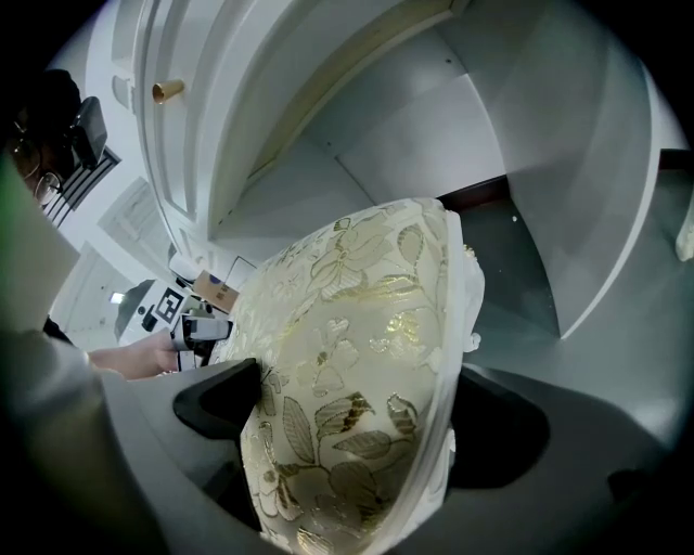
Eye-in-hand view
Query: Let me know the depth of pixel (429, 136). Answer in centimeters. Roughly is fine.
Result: approximately 48 cm
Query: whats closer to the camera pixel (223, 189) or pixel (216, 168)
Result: pixel (216, 168)
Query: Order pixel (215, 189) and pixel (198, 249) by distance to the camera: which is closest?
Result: pixel (215, 189)
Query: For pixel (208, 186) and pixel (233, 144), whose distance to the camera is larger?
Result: pixel (208, 186)
